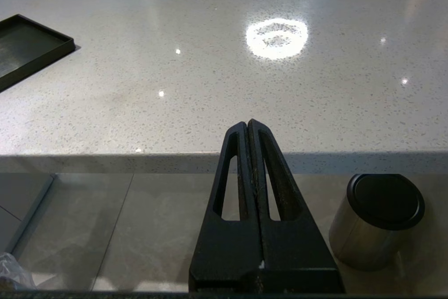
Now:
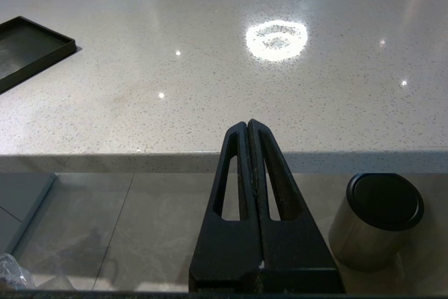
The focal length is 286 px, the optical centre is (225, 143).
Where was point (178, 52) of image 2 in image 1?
[177, 51]
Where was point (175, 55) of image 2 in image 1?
[175, 53]
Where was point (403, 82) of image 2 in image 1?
[405, 81]
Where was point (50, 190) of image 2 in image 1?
[50, 189]
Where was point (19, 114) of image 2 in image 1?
[17, 114]
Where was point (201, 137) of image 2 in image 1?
[201, 138]
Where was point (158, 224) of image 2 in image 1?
[158, 223]
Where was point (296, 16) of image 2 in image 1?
[297, 14]
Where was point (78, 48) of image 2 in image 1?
[76, 47]
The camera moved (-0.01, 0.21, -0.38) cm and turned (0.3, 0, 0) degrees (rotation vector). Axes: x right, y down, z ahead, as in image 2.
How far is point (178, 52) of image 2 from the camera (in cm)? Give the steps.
In image 1: (177, 51)
Lens distortion: small
Corrected for the turn = (177, 51) rotated by (-0.3, 0, 0) degrees = (177, 53)
Shift in x = 177 - 178 = -1 px, too small to triangulate
Depth ~ 46.4 cm
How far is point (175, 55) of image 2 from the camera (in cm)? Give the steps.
In image 1: (175, 53)
Lens distortion: small
Corrected for the turn = (175, 53) rotated by (-0.3, 0, 0) degrees = (175, 55)
Shift in x = 175 - 175 = 0 px, too small to triangulate
Depth ~ 46.0 cm
